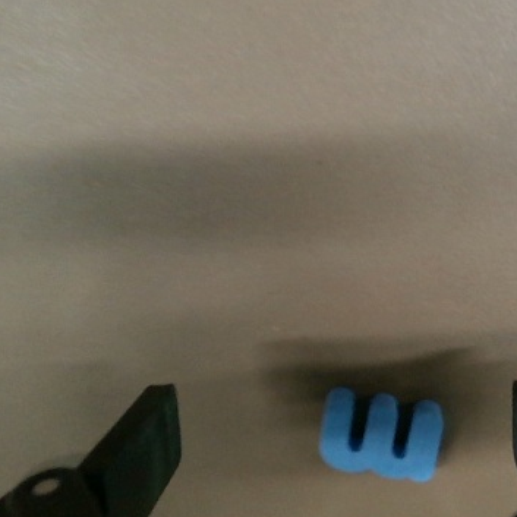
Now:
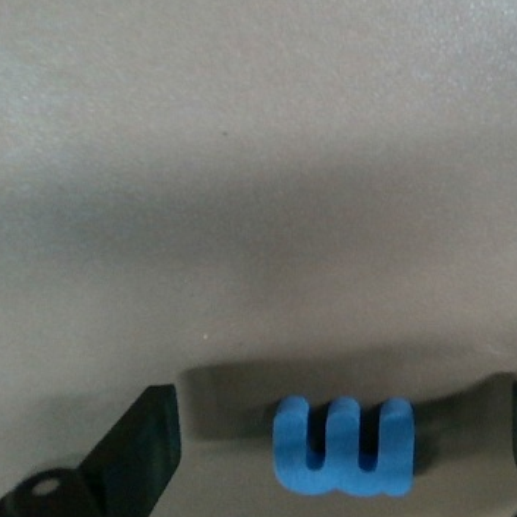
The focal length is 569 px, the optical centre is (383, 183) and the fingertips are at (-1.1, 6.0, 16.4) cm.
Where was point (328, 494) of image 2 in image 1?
[363, 473]
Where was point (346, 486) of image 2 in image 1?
[378, 468]
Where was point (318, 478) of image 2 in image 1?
[356, 458]
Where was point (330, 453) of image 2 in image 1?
[368, 437]
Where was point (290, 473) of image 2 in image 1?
[333, 452]
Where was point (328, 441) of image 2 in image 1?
[369, 428]
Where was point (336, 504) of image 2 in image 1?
[369, 482]
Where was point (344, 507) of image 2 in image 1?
[376, 485]
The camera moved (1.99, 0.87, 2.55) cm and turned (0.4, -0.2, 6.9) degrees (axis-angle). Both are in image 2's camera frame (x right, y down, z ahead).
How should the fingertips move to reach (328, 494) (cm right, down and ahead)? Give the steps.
In image 1: (363, 473)
Lens distortion: small
Corrected for the turn = (363, 473) rotated by (-0.4, 0.2, -6.9) degrees = (400, 478)
Shift in x = 400 - 328 = 72 px
Pixels from centre = 400 - 383 = 17 px
Depth = (focal length * move right - pixels from centre * move ahead) / shift = (569 * 1.99 - 17 * 2.55) / 72 = (1132.31 - 43.35) / 72 = 1088.96 / 72 = 15.1 cm
Right of the camera = (x - centre x) * depth / focal length = (328 - 383) * 15.1 / 569 = -1.5 cm
Down from the camera = (y - centre y) * depth / focal length = (494 - 183) * 15.1 / 569 = 8.3 cm
From the fingertips = (right, down, depth) - fingertips = (-1.5, 8.3, 15.1) - (-1.1, 6.0, 16.4) = (-0.4, 2.3, -1.3) cm
Between the fingers? no
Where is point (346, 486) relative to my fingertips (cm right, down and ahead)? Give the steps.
In image 1: (378, 468)
Lens distortion: small
Corrected for the turn = (378, 468) rotated by (-0.4, 0.2, -6.9) degrees = (415, 471)
Shift in x = 415 - 346 = 69 px
Pixels from centre = 415 - 383 = 32 px
Depth = (focal length * move right - pixels from centre * move ahead) / shift = (569 * 1.99 - 32 * 2.55) / 69 = (1132.31 - 81.6) / 69 = 1050.71 / 69 = 15.2 cm
Right of the camera = (x - centre x) * depth / focal length = (346 - 383) * 15.2 / 569 = -1.0 cm
Down from the camera = (y - centre y) * depth / focal length = (486 - 183) * 15.2 / 569 = 8.1 cm
From the fingertips = (right, down, depth) - fingertips = (-1.0, 8.1, 15.2) - (-1.1, 6.0, 16.4) = (0.1, 2.1, -1.2) cm
Between the fingers? no
